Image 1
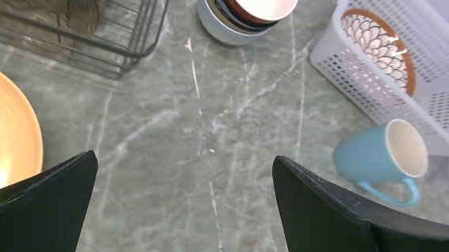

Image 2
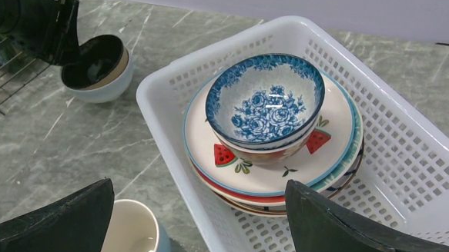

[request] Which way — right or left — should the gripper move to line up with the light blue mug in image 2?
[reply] left
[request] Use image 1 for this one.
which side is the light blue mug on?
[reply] right
